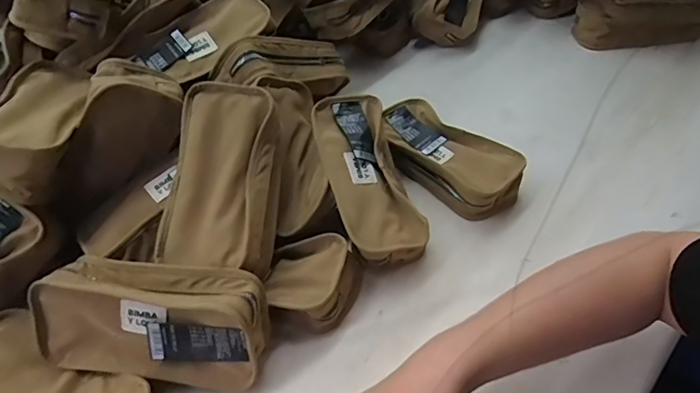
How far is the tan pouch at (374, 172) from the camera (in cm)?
52.1
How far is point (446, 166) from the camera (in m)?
0.557
